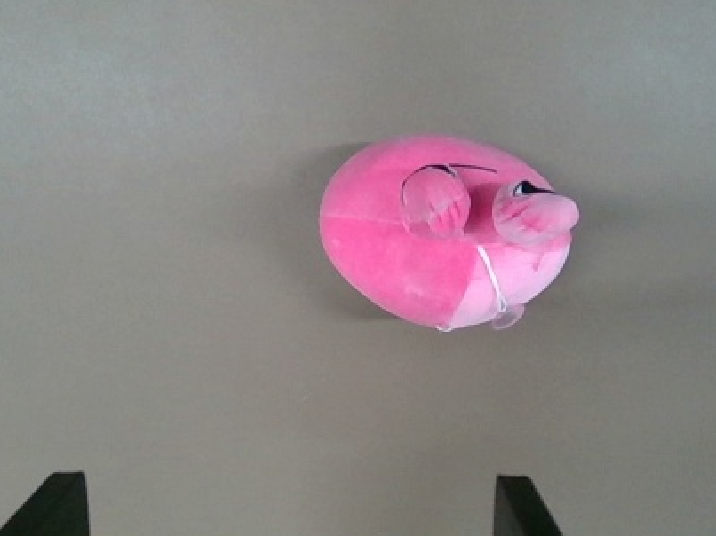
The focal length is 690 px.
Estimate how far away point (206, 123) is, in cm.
59.4
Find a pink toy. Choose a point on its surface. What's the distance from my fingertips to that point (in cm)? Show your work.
Where the fingertips would meet: pixel (291, 516), depth ~ 16.4 cm
Pink toy: pixel (445, 229), depth ~ 43.2 cm
Forward = object depth - fingertip depth = 43.2 - 16.4 = 26.8 cm
Right of the fingertips ~ 8.0 cm
Down from the fingertips ~ -7.9 cm
Total distance = sqrt(forward**2 + right**2 + down**2) = sqrt(26.8**2 + 8.0**2 + (-7.9)**2) = 29.1 cm
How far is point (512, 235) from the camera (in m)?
0.441
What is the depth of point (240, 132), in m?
0.596
